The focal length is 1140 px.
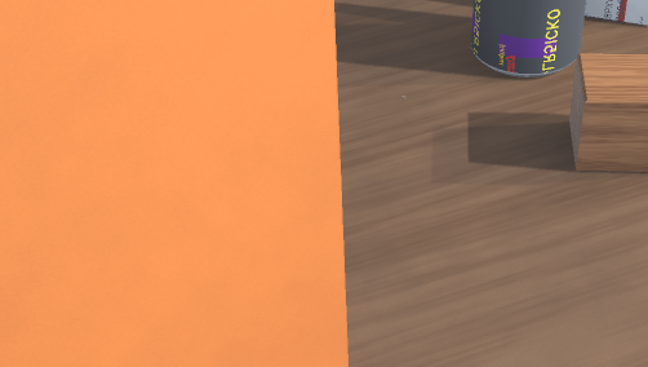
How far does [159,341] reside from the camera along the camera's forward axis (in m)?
0.337

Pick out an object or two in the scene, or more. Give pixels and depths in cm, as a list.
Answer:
- cube (621,113): 58.3 cm

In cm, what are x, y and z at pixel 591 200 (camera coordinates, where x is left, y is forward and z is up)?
(-13.9, 59.0, -0.9)

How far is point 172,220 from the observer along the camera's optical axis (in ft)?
1.029

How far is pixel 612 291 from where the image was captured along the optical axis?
53.7 cm

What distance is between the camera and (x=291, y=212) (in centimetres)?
33.2

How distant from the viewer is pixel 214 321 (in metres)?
0.343

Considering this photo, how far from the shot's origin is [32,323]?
31.1 cm

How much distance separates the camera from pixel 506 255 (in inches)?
22.05

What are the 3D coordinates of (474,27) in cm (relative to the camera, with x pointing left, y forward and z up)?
(-9.1, 68.8, 9.4)

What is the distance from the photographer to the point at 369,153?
0.630 meters
